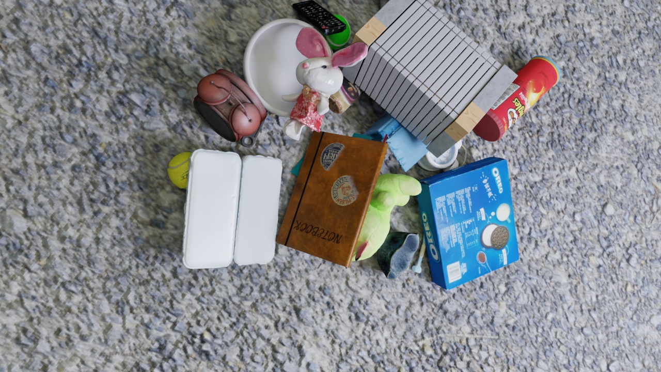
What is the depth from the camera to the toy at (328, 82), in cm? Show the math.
Opposite edges: (322, 36), (292, 139)
Physical size across the view ~ 18.6 cm
Size in pixels = sqrt((322 - 292)**2 + (139 - 36)**2) = 107 px
Focal length ~ 470 px
Depth = focal length * physical size / size in pixels = 470 * 18.6 / 107 = 81.7 cm
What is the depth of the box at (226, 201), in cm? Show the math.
Opposite edges: (222, 151), (222, 267)
Physical size across the view ~ 21.0 cm
Size in pixels = 267 - 151 = 116 px
Depth = focal length * physical size / size in pixels = 470 * 21.0 / 116 = 85.1 cm
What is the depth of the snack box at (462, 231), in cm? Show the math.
Opposite edges: (459, 167), (479, 276)
Physical size across the view ~ 23.6 cm
Size in pixels = sqrt((479 - 459)**2 + (276 - 167)**2) = 111 px
Depth = focal length * physical size / size in pixels = 470 * 23.6 / 111 = 99.9 cm
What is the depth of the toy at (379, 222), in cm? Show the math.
Opposite edges: (412, 177), (352, 260)
Physical size across the view ~ 19.8 cm
Size in pixels = sqrt((412 - 352)**2 + (260 - 177)**2) = 102 px
Depth = focal length * physical size / size in pixels = 470 * 19.8 / 102 = 91.2 cm
